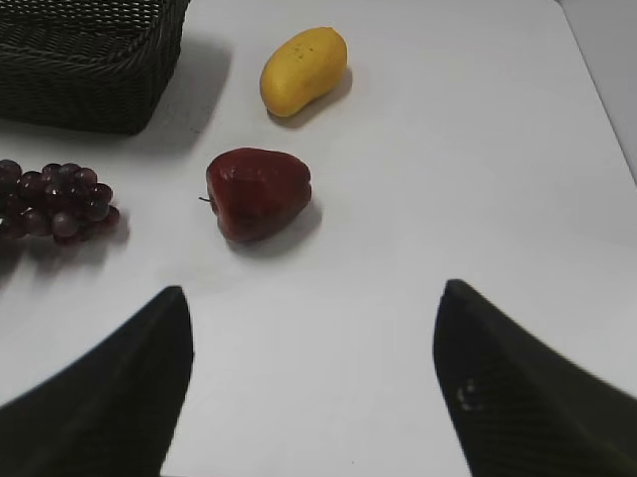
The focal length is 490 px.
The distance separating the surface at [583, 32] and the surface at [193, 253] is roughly 43.8 centimeters.
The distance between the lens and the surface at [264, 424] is 29.6 centimeters.
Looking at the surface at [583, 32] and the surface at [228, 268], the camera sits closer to the surface at [228, 268].
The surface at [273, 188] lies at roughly 32.8 centimeters from the camera.
